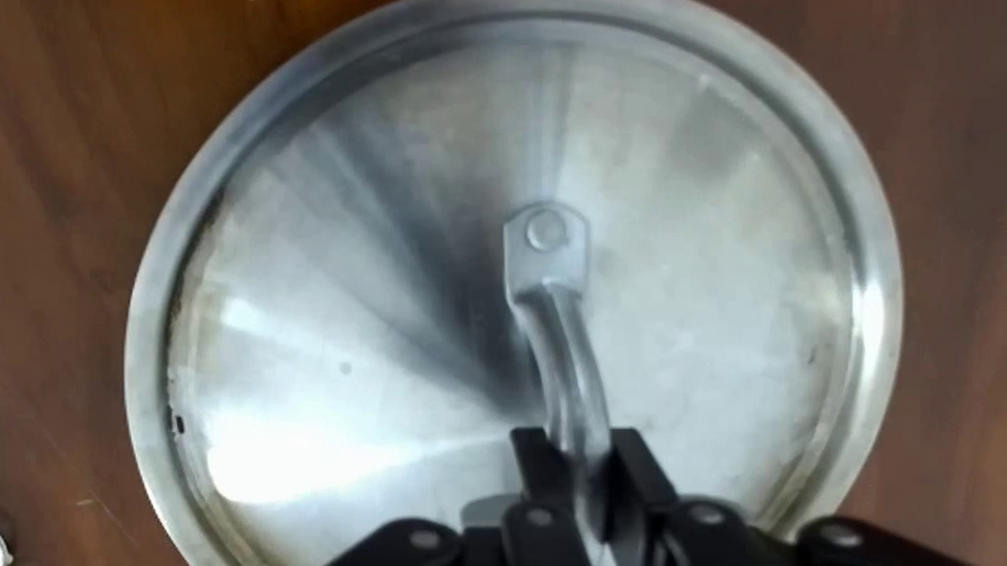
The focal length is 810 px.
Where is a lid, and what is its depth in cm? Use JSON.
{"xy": [332, 380], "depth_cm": 18.4}
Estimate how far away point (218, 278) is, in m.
0.178
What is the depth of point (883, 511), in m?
0.289
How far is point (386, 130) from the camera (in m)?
0.170
